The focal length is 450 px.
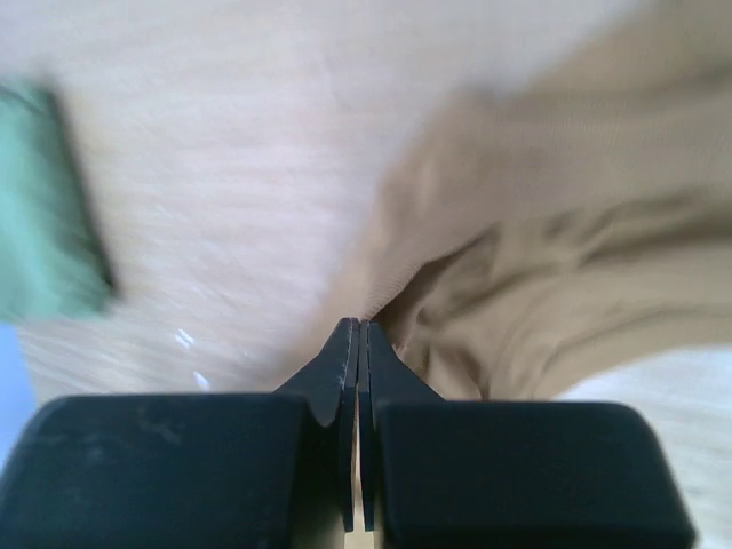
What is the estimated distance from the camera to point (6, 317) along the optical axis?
46.3 cm

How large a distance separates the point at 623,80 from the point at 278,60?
185mm

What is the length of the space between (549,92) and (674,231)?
0.081 meters

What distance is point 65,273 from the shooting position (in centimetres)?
38.8

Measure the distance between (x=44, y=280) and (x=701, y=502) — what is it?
496 millimetres

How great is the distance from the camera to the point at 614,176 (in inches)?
7.13

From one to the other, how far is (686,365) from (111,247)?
431 mm

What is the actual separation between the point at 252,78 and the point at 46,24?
213mm

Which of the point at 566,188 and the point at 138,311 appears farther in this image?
the point at 138,311

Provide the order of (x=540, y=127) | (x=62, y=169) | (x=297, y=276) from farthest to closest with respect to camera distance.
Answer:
(x=62, y=169) → (x=297, y=276) → (x=540, y=127)

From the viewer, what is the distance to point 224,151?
0.305 m

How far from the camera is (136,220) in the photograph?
372mm

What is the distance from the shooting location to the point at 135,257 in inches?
15.25

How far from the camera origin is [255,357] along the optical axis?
35.2 cm

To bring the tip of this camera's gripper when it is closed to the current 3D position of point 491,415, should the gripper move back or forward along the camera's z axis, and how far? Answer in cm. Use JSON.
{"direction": "back", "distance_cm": 11.6}

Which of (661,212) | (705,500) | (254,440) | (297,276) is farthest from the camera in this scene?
(297,276)

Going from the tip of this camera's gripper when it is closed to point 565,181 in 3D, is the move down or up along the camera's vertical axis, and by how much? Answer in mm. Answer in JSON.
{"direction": "up", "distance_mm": 58}

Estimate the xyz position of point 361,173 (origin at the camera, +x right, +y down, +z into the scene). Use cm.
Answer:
(-0.3, -5.9, 26.2)

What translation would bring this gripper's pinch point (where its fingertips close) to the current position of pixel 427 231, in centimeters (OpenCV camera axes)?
(3.3, -3.9, 7.8)

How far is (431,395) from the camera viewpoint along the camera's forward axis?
86 millimetres

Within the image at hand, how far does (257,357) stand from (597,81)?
285mm

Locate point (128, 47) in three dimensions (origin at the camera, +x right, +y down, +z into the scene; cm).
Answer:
(-17.2, -16.3, 31.9)

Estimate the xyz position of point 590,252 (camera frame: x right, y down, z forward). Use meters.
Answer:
(0.095, -0.009, 0.189)

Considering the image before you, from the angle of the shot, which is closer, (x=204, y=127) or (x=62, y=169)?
(x=204, y=127)

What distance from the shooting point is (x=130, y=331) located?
424mm

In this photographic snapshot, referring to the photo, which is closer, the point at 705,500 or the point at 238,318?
the point at 705,500

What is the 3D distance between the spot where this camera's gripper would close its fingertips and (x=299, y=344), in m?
0.186
